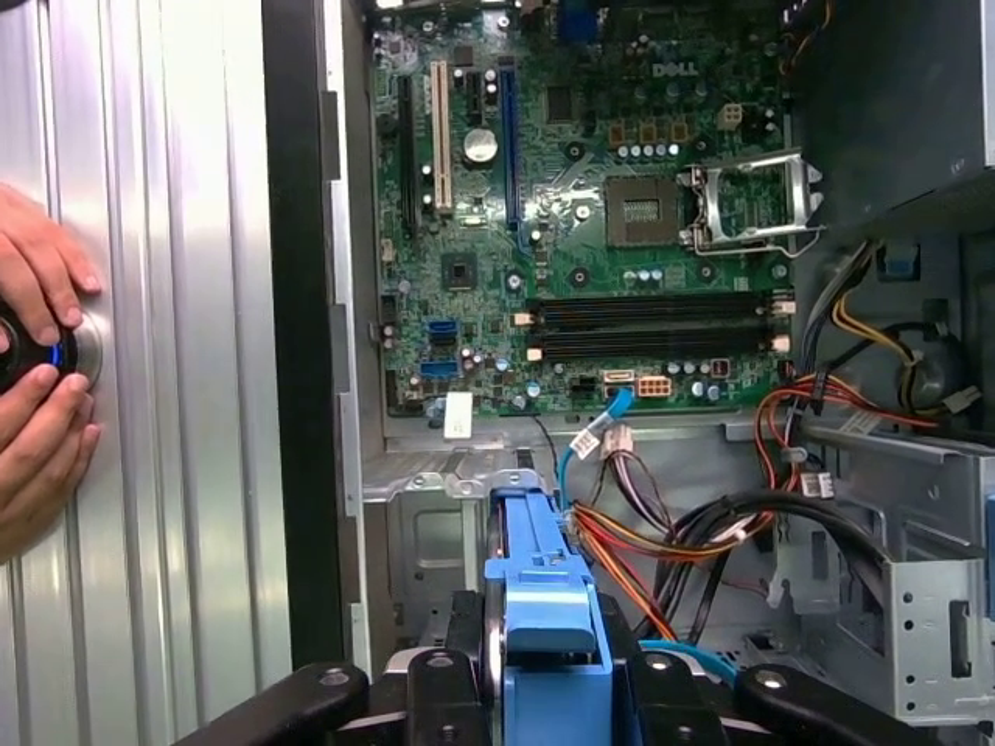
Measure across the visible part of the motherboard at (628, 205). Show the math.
Real size ~ 24.1 cm
Opposite edges: (378, 212), (788, 201)
Size in the image = sqrt((788 - 378)**2 + (212 - 201)**2) = 410 px
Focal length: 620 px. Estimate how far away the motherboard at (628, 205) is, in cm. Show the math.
Depth = focal length * real size / size in the image = 620 * 24.1 / 410 = 36.4 cm
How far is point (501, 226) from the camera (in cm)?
36.6
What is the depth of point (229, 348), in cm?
39.2
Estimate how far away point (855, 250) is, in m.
0.357
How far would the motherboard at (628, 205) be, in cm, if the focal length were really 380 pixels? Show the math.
Depth = focal length * real size / size in the image = 380 * 24.1 / 410 = 22.3 cm
